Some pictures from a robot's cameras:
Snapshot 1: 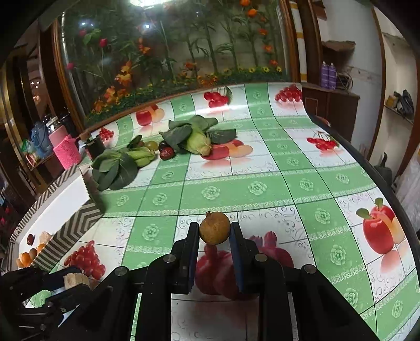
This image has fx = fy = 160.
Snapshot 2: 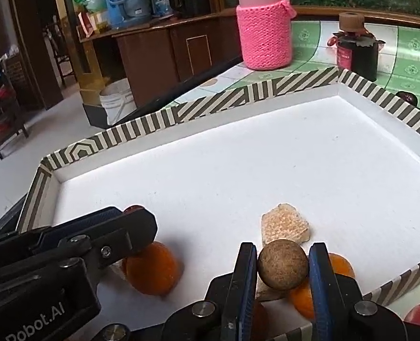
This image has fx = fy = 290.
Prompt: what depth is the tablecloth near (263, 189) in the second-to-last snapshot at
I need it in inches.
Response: About 7.7 inches.

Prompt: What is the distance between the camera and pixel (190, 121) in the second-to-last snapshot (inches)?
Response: About 11.5 inches.

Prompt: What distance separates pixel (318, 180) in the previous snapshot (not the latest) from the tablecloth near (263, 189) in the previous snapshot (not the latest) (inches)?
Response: About 3.3 inches.

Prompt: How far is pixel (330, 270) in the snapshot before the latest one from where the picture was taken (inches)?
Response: About 4.1 inches.

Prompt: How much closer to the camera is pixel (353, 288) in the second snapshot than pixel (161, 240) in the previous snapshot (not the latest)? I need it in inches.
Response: 3.2 inches.

